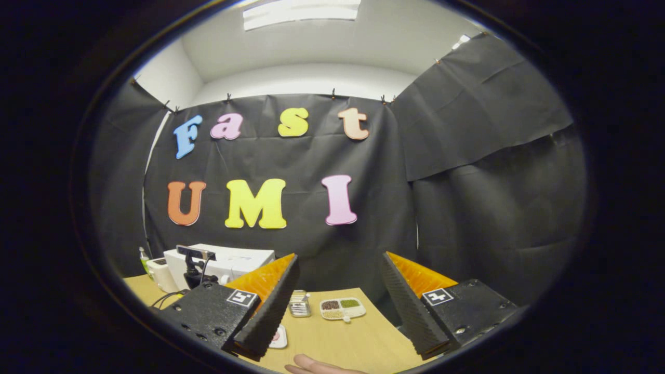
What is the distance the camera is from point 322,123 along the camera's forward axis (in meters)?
0.982

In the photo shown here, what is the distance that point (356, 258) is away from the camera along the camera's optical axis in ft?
2.643

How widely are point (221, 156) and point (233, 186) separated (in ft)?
0.793

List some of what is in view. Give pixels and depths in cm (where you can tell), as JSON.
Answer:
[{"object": "worktop", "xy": [342, 337]}, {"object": "small plate", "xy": [278, 337]}, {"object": "basket", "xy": [299, 304], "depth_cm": 45.7}, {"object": "microwave", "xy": [228, 262], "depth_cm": 44.5}]

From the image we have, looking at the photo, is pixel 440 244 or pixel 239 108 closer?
pixel 440 244

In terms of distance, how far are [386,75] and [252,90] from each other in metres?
1.307

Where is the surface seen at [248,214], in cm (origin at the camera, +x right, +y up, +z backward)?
(-45.6, -14.3, -79.0)

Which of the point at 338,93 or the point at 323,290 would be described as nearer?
the point at 323,290

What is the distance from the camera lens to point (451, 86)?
533mm

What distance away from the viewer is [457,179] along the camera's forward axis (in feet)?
1.910

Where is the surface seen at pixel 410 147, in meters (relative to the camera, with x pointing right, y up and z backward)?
(0.460, 0.291, -0.891)

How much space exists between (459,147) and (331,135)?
0.717 meters

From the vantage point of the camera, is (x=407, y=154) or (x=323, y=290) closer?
(x=323, y=290)

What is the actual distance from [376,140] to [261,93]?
98.5cm

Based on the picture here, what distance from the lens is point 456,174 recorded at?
1.922 ft

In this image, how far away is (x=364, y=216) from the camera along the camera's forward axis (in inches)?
34.09

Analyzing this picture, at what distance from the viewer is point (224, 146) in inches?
32.98

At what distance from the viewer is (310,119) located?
0.976m
